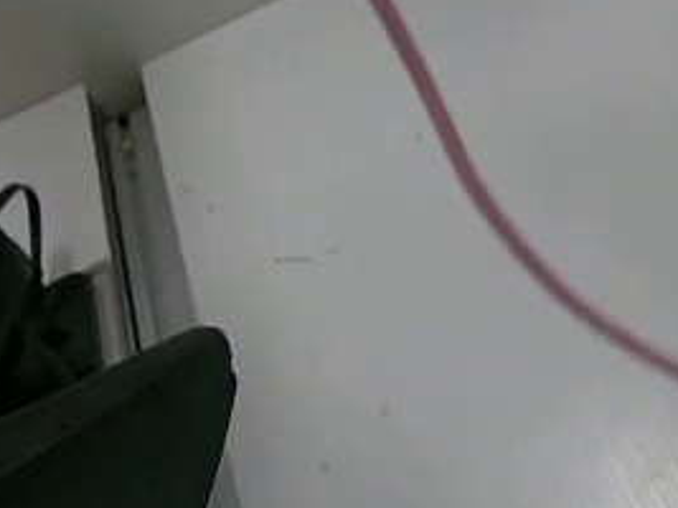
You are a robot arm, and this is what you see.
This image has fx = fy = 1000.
depth reading for the point at (565, 173): 55.3 cm.
nearest pick (the point at (189, 341), the point at (572, 240)): The point at (189, 341).
the point at (653, 26) depth from viewpoint: 59.7 cm.
the point at (199, 232) z-depth: 64.6 cm.
measured distance the point at (565, 173) to the point at (572, 240): 4.9 cm.
real distance the point at (110, 400) to the point at (52, 488): 1.6 cm.
the point at (189, 341) to the point at (653, 26) straight line: 52.5 cm.
